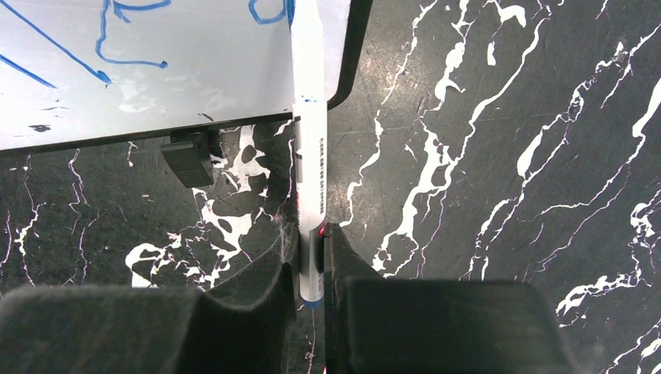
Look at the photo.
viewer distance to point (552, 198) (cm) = 20.9
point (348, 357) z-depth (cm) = 2.9
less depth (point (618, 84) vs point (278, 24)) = point (278, 24)
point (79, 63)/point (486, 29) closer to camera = point (79, 63)
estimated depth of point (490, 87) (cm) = 17.8
